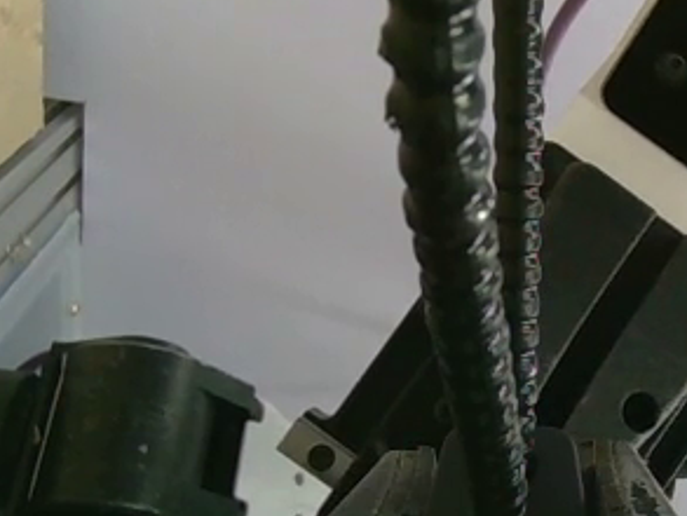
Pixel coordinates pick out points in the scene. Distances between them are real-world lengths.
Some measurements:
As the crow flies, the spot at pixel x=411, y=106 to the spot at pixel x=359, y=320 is 0.68 meters.
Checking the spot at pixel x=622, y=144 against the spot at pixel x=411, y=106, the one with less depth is the spot at pixel x=411, y=106.
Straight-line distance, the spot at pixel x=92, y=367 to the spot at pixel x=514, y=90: 0.35 meters.
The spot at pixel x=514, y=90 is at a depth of 0.10 meters.
